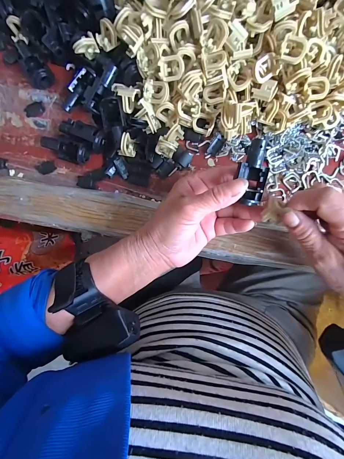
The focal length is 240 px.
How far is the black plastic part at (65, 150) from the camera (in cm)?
27.6
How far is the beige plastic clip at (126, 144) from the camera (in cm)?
27.0
